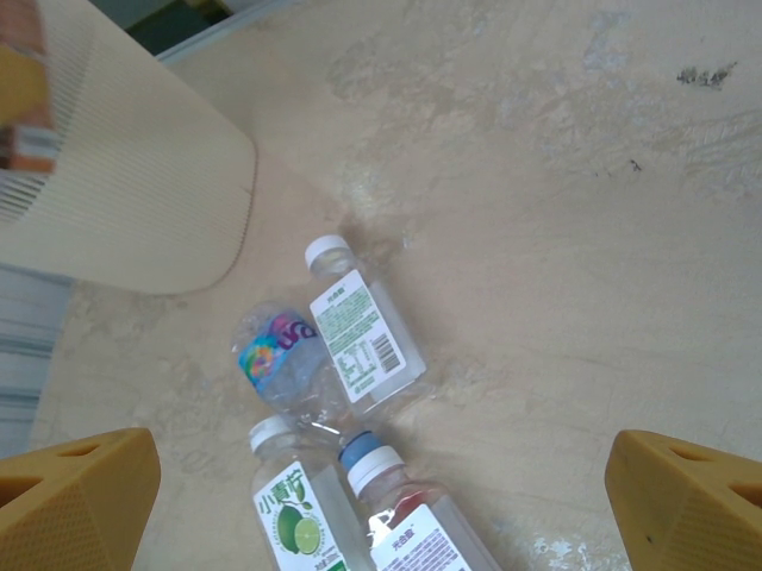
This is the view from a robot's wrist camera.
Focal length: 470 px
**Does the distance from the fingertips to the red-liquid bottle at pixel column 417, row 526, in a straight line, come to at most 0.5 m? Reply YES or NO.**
YES

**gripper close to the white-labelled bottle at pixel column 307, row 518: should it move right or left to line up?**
left

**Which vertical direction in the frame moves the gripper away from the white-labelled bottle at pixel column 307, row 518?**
up

